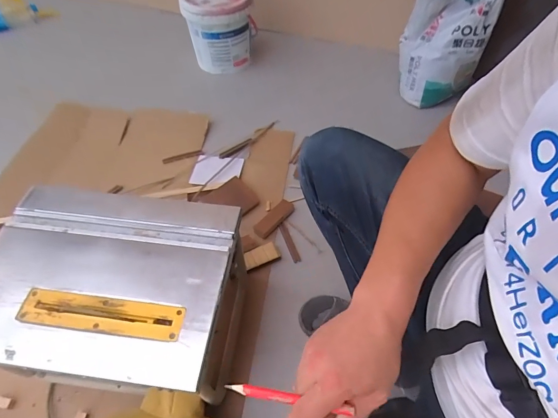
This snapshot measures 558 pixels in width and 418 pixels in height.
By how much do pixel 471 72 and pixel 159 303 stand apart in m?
1.194

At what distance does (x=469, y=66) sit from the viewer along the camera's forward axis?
1145 millimetres

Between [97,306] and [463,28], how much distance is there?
1.204 metres

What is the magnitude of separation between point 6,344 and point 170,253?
0.252 m

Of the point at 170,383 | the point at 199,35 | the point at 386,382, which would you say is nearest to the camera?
the point at 386,382

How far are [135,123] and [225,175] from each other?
0.359m

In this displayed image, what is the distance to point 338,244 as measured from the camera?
587 millimetres

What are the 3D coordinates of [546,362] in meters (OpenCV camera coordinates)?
(0.196, 0.113, 0.258)

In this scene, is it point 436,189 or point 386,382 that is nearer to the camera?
point 386,382

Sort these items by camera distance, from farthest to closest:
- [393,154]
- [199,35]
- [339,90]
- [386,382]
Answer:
1. [339,90]
2. [199,35]
3. [393,154]
4. [386,382]

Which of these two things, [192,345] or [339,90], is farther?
[339,90]

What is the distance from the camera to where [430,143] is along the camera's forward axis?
439 millimetres

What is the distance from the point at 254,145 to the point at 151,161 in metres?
0.389

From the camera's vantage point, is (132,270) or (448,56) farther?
(448,56)

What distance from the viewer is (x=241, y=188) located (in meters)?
0.988

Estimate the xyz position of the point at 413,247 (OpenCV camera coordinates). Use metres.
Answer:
(0.148, 0.042, 0.388)

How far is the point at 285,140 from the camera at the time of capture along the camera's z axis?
1.156 meters

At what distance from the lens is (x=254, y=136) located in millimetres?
1159

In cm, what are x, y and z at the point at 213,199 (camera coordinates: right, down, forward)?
(-17.8, -2.5, 95.1)

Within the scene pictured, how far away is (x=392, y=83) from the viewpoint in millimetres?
1498

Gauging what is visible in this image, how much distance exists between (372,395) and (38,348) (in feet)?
1.499

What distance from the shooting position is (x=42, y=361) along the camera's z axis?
19.02 inches

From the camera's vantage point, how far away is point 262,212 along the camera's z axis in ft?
3.212
